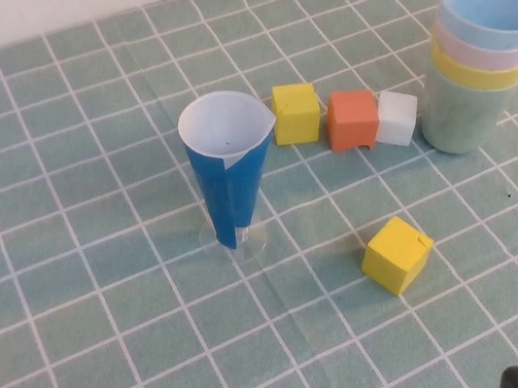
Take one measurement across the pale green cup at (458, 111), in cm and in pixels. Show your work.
Real size ≈ 6.2 cm
Endpoints: (424, 103), (498, 121)
Size in the image = √((498 - 424)² + (121 - 103)²) = 76 px
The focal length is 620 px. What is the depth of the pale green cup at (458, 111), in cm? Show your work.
Distance from the camera = focal length × real size / size in the image = 620 × 6.2 / 76 = 50.6 cm
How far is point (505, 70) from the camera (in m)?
0.45
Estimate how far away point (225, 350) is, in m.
0.44
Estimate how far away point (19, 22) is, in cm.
58.2
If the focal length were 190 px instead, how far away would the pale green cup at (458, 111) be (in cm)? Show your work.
Distance from the camera = focal length × real size / size in the image = 190 × 6.2 / 76 = 15.5 cm
